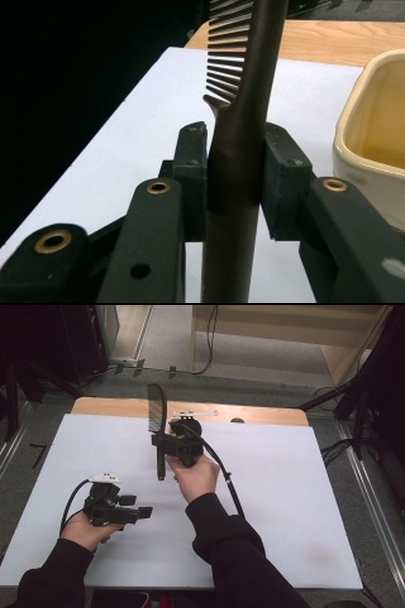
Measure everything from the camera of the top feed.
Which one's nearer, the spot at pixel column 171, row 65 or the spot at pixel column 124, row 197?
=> the spot at pixel column 124, row 197
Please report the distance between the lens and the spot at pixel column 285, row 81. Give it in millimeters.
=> approximately 325 millimetres
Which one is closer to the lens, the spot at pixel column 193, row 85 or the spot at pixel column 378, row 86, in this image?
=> the spot at pixel column 378, row 86
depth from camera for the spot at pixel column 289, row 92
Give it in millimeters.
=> approximately 313 millimetres
